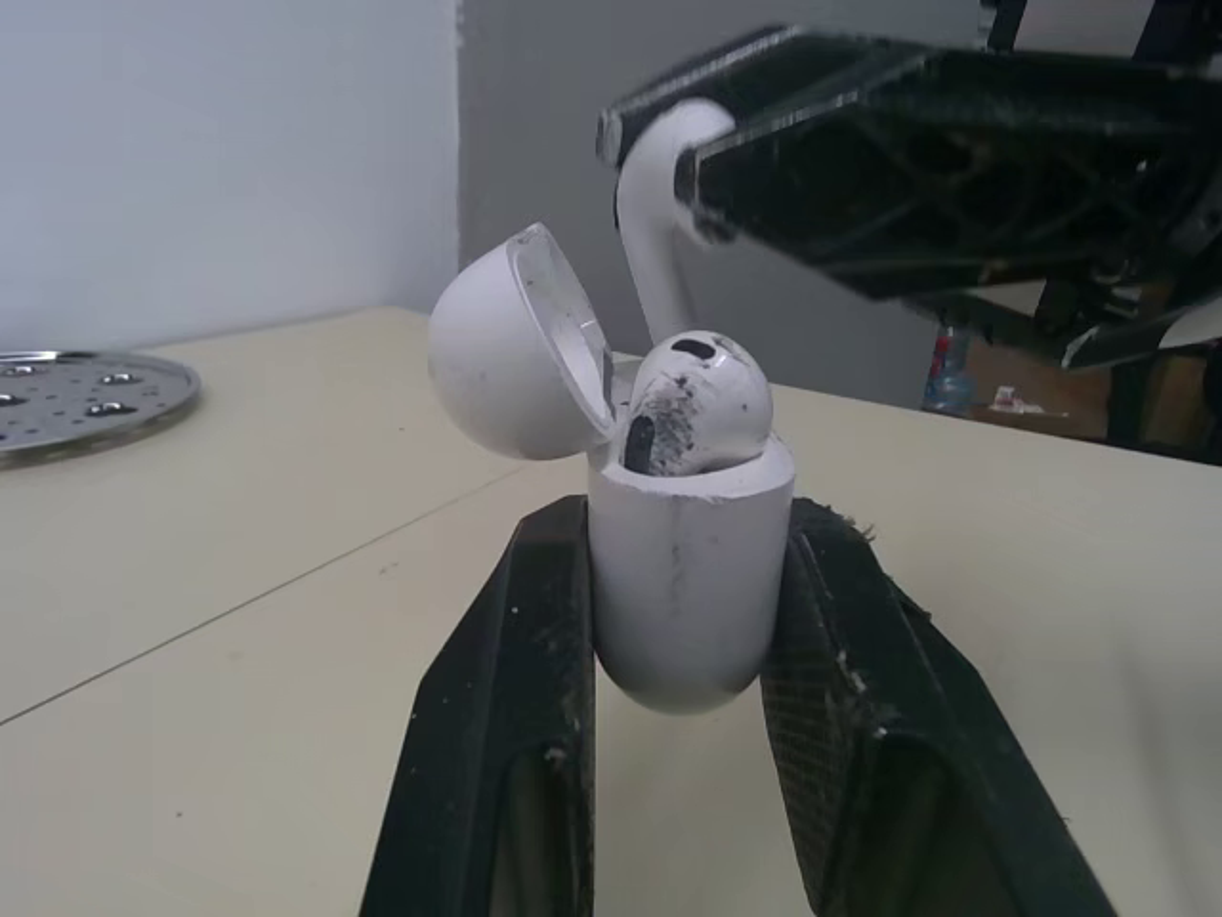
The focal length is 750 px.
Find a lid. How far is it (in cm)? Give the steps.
Pixel: (520, 358)
Opposite edges: (472, 264), (566, 454)
Apparent span = √((566 − 472)² + (454 − 264)²) = 212 px
True span ≈ 2.1 cm
Depth = focal length × true span ÷ apparent span = 750 × 2.1 ÷ 212 = 7.4 cm
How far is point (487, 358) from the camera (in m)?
0.072
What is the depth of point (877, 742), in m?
0.058
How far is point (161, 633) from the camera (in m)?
0.261
